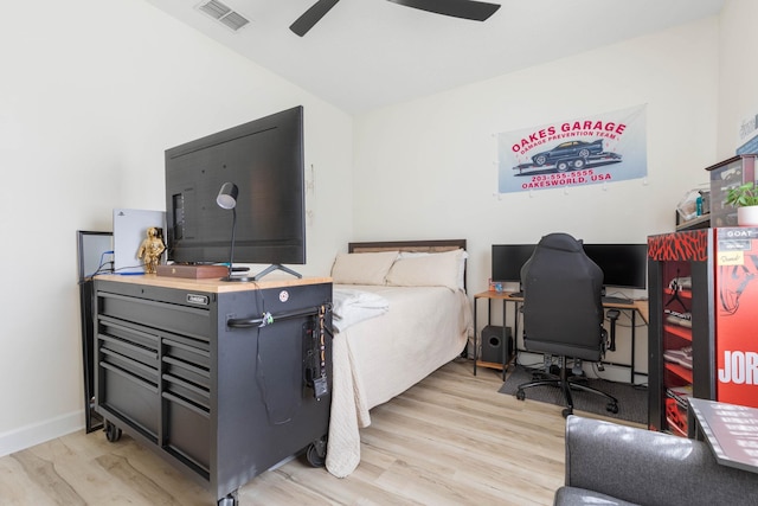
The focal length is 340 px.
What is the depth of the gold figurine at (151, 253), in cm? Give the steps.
Edges: (161, 228), (144, 271)
Real span ≈ 25.6 cm
Span in the image = √((161 - 144)² + (271 - 228)²) = 46 px
Depth = focal length × real span / span in the image = 340 × 25.6 / 46 = 189.2 cm
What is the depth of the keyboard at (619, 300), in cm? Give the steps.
Edges: (602, 299), (633, 301)
Real span ≈ 23.1 cm
Span in the image = √((633 - 602)² + (301 - 299)²) = 31 px
Depth = focal length × real span / span in the image = 340 × 23.1 / 31 = 253.4 cm
